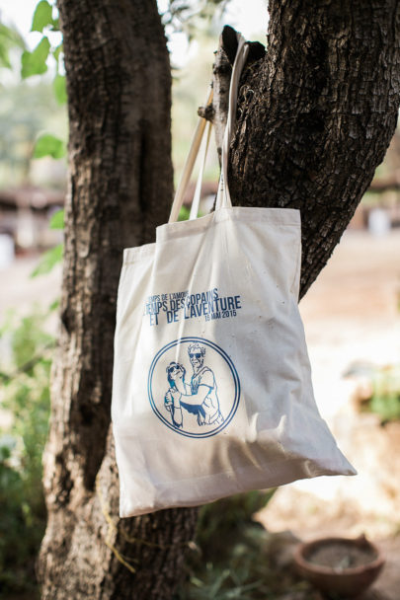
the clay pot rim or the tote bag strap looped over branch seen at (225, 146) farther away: clay pot rim
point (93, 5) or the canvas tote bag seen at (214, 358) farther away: point (93, 5)
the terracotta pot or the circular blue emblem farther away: terracotta pot
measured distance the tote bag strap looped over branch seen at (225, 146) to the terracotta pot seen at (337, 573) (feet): 4.9
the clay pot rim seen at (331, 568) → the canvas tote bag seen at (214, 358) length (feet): 4.7
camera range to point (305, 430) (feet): 3.9
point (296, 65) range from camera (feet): 4.0
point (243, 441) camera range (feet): 3.9
